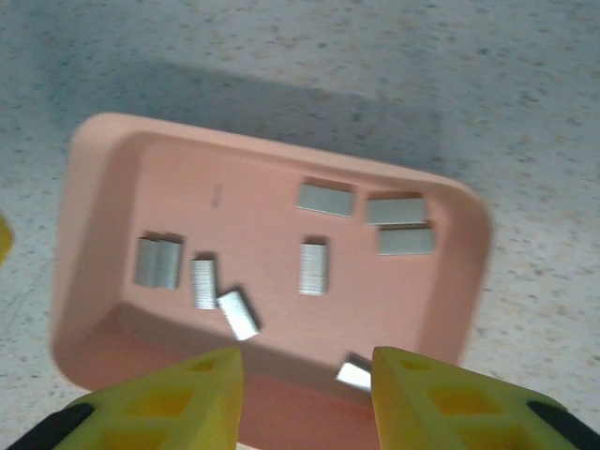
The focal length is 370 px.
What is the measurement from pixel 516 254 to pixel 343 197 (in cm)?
8.6

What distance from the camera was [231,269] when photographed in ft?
0.652

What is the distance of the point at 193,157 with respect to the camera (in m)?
0.195

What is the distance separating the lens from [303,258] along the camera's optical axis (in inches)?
7.49

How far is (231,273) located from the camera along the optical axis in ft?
0.652

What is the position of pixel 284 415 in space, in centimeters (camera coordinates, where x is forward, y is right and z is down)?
(18.4, -0.8, 9.4)

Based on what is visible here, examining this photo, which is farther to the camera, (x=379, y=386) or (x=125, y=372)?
(x=125, y=372)

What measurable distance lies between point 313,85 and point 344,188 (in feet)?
0.175

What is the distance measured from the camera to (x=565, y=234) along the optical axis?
0.167 meters

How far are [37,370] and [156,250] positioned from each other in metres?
0.121

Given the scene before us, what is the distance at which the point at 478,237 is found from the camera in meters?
0.145

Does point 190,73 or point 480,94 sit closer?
point 480,94

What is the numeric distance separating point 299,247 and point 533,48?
14.1cm

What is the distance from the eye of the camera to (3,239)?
0.403ft

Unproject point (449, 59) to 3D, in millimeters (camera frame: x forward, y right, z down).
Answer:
(168, 69, -78)

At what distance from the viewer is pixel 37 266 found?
223 millimetres

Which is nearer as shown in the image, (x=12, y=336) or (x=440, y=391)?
(x=440, y=391)

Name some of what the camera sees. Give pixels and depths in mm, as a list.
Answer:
- tray [103,187]: 192 mm
- staples [312,268]: 190 mm
